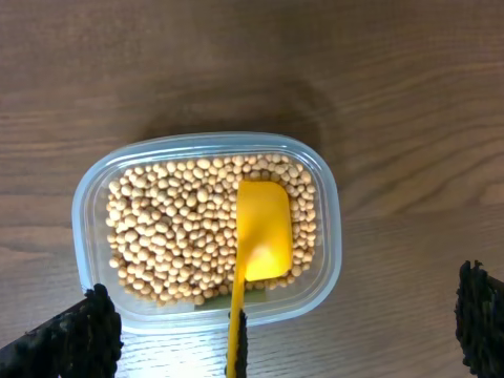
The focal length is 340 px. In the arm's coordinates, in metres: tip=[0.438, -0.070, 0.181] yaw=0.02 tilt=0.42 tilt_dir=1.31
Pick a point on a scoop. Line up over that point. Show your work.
Scoop: at (263, 231)
Spot straight below the gripper: (252, 240)
Gap right in the image ≈ 0.006 m
Gap up in the image ≈ 0.006 m
Image right, in the arm's axes = (cos(yaw), sin(yaw)) = (cos(0.02), sin(0.02)) = (1.000, 0.020)
Image up, in the arm's axes = (-sin(yaw), cos(yaw)) = (-0.020, 1.000)
Move = gap right * image right + gap up * image up = 0.006 * (1.000, 0.020) + 0.006 * (-0.020, 1.000) = (0.006, 0.006) m
New position = tip + move = (0.438, -0.070) + (0.006, 0.006) = (0.444, -0.064) m
Length of the move = sqrt(0.006^2 + 0.006^2) = 0.008 m
Lined up already (within 0.02 m)? 0.008 < 0.02, so yes
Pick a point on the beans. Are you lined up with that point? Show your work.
Beans: at (174, 231)
Spot straight below the gripper: (252, 240)
Gap right in the image ≈ -0.049 m
Gap up in the image ≈ 0.004 m
Image right, in the arm's axes = (cos(yaw), sin(yaw)) = (cos(0.02), sin(0.02)) = (1.000, 0.020)
Image up, in the arm's axes = (-sin(yaw), cos(yaw)) = (-0.020, 1.000)
Move = gap right * image right + gap up * image up = -0.049 * (1.000, 0.020) + 0.004 * (-0.020, 1.000) = (-0.049, 0.003) m
New position = tip + move = (0.438, -0.070) + (-0.049, 0.003) = (0.389, -0.067) m
Length of the move = sqrt((-0.049)^2 + 0.003^2) = 0.049 m
Lined up (within 0.02 m)? 0.049 >= 0.02, so no
